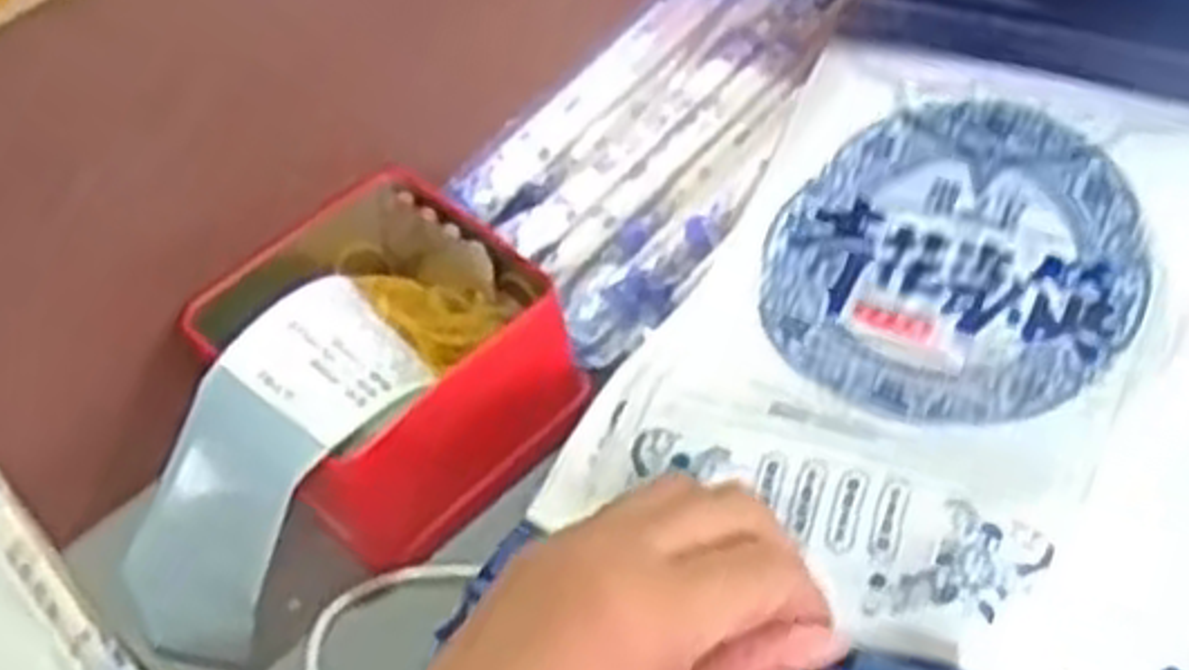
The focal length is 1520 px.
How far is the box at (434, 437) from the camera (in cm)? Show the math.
Edges: (299, 222), (497, 500)
Actual span ≈ 11.3 cm
Span in the image = √((497 − 299)² + (500 − 222)²) = 341 px
Distance = focal length × actual span ÷ span in the image = 1520 × 11.3 ÷ 341 = 50.4 cm
